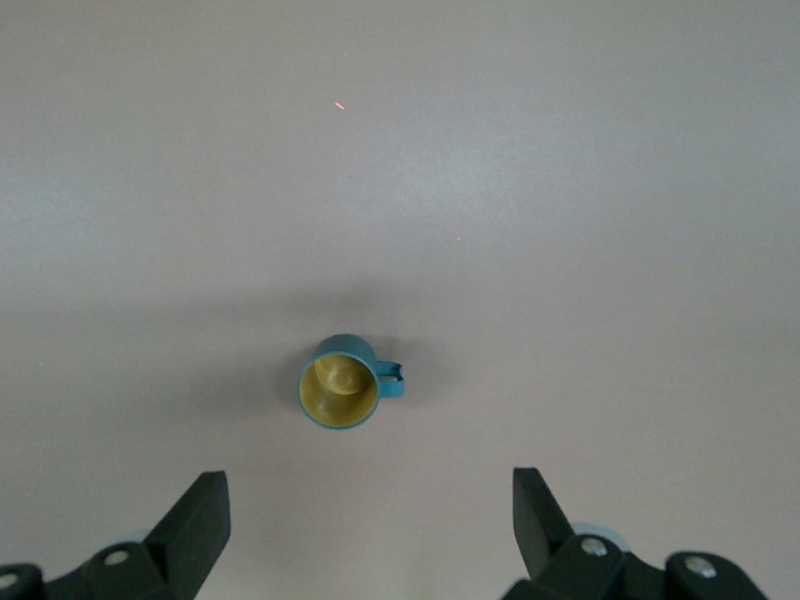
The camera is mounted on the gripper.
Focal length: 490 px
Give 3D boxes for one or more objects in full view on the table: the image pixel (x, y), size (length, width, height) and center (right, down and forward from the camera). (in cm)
1. blue mug: [344, 381], [9.4, 9.1, 8.9], [-5.8, 8.6, 53.0] cm

